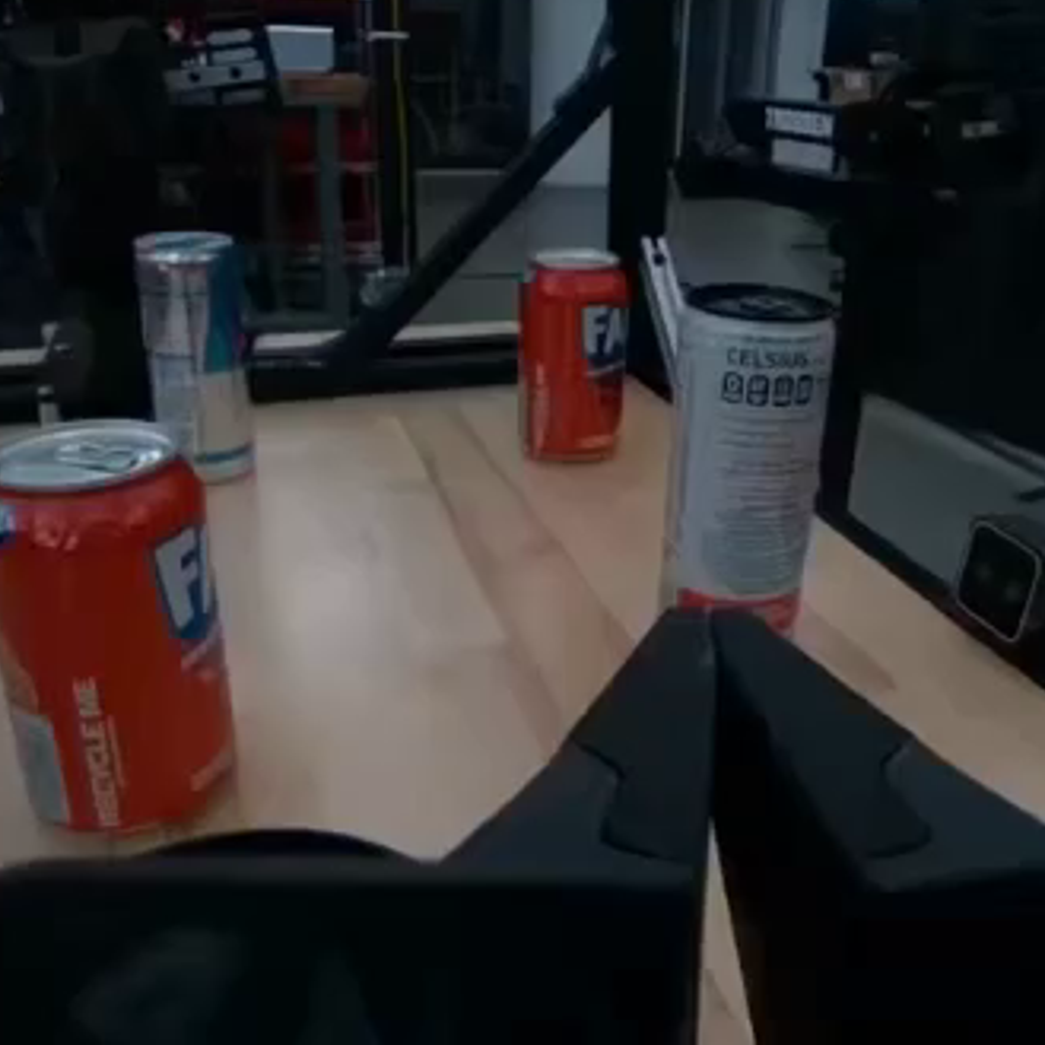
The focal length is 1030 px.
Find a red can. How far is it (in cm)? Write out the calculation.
Pixel: (573, 287)
Opposite edges: (573, 249), (573, 458)
Span in the image = 458 − 249 = 209 px
True span ≈ 12.6 cm
Depth = focal length × true span / span in the image = 1030 × 12.6 / 209 = 62.1 cm
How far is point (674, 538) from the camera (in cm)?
40.1
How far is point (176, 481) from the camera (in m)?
0.31
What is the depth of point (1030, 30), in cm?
73.7
